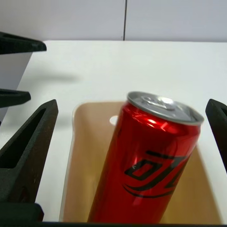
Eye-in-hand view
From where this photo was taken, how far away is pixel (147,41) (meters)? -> around 0.521 meters
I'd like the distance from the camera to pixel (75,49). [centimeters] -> around 48.8 centimeters
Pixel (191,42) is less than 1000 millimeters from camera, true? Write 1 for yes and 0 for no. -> 1
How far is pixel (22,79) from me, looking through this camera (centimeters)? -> around 40.9 centimeters
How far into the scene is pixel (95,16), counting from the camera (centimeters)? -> around 46.9 centimeters
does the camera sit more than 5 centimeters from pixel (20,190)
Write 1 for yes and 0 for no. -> 1
